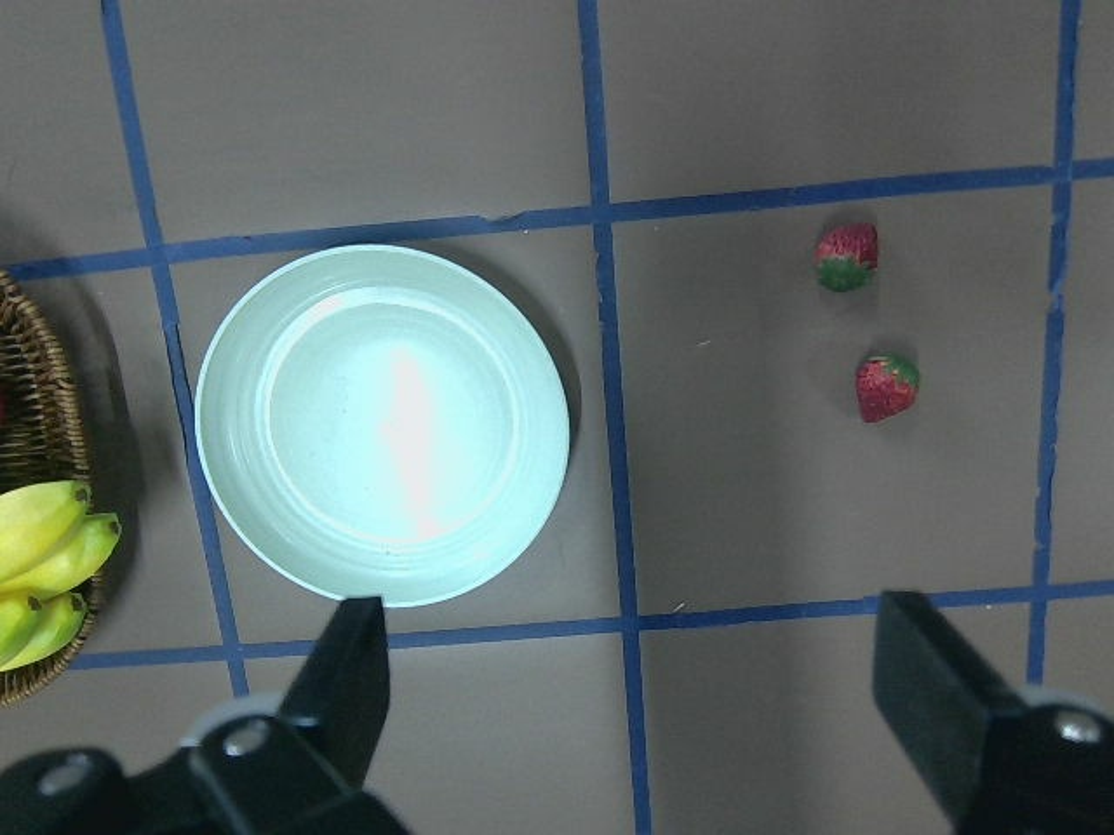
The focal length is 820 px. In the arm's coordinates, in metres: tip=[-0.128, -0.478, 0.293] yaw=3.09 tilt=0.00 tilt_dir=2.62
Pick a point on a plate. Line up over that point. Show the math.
Plate: at (385, 409)
Going straight down, the gripper lands at: (602, 374)
Gap right in the picture ≈ -0.119 m
Gap up in the picture ≈ -0.016 m
Picture right, in the arm's axes = (cos(yaw), sin(yaw)) = (cos(3.09), sin(3.09)) = (-0.999, 0.052)
Picture up, in the arm's axes = (-sin(yaw), cos(yaw)) = (-0.052, -0.999)
Move = gap right × picture right + gap up × picture up = -0.119 × (-0.999, 0.052) + (-0.016) × (-0.052, -0.999) = (0.120, 0.010) m
Goal = tip + move = (-0.128, -0.478) + (0.120, 0.010) = (-0.008, -0.468) m
Length of the move = √(0.120² + 0.010²) = 0.120 m
Lined up before moving (within 0.02 m)? 0.120 ≥ 0.02, so no
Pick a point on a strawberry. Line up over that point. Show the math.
Strawberry: at (848, 247)
Going straight down, the gripper lands at: (602, 374)
Gap right in the picture ≈ 0.122 m
Gap up in the picture ≈ 0.066 m
Picture right, in the arm's axes = (cos(yaw), sin(yaw)) = (cos(3.09), sin(3.09)) = (-0.999, 0.052)
Picture up, in the arm's axes = (-sin(yaw), cos(yaw)) = (-0.052, -0.999)
Move = gap right × picture right + gap up × picture up = 0.122 × (-0.999, 0.052) + 0.066 × (-0.052, -0.999) = (-0.125, -0.060) m
Goal = tip + move = (-0.128, -0.478) + (-0.125, -0.060) = (-0.253, -0.538) m
Length of the move = √((-0.125)² + (-0.060)²) = 0.139 m
Lined up before moving (within 0.02 m)? 0.139 ≥ 0.02, so no
